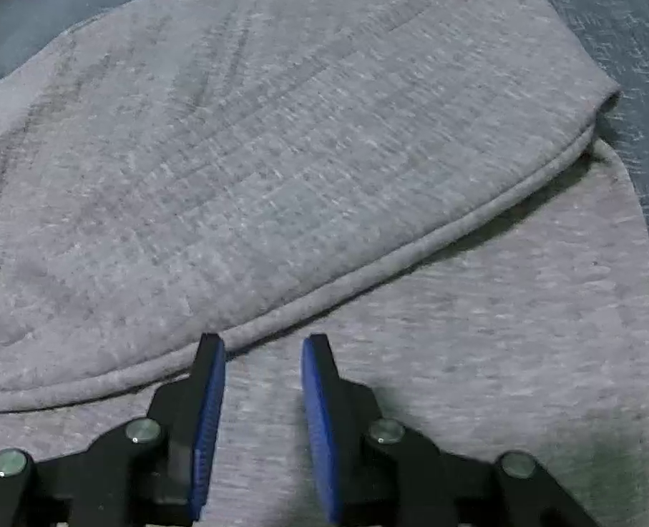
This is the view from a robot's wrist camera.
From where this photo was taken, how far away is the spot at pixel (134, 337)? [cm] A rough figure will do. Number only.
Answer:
19
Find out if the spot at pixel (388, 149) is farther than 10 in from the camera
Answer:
no
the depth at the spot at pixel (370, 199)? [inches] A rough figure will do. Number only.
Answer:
8
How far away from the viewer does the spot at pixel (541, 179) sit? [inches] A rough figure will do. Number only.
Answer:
7
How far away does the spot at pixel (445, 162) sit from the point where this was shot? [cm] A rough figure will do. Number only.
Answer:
20
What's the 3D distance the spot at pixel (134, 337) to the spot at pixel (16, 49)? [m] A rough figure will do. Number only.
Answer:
0.54
